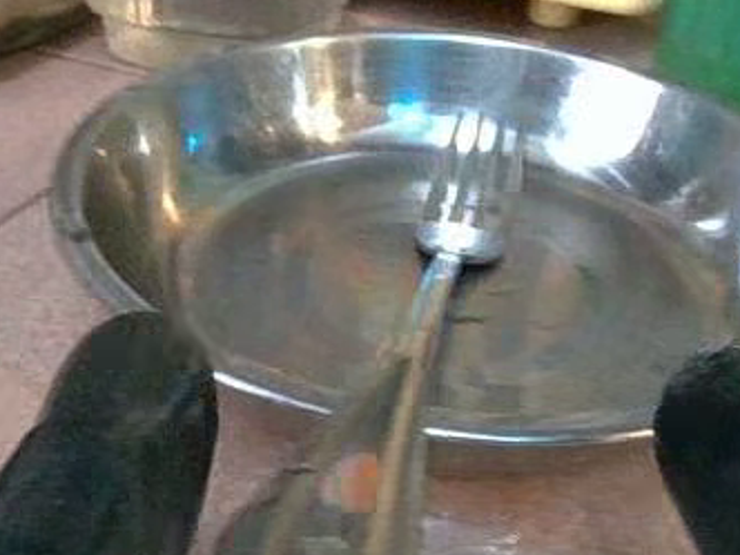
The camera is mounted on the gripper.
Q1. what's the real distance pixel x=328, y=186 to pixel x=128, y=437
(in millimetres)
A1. The 3D distance between pixel x=328, y=186 and pixel x=128, y=437 comes to 157 millimetres.

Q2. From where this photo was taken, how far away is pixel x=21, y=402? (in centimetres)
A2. Looking through the camera, pixel x=21, y=402 is about 16.7 centimetres away.

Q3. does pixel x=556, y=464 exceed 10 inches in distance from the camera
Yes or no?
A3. No

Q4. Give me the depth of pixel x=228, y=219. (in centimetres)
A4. Pixel x=228, y=219 appears at a camera distance of 21.0 centimetres.

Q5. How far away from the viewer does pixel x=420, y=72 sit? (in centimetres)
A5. In camera coordinates, pixel x=420, y=72 has a depth of 24.5 centimetres.

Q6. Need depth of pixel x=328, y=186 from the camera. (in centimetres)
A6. The estimated depth of pixel x=328, y=186 from the camera is 22.9 centimetres.

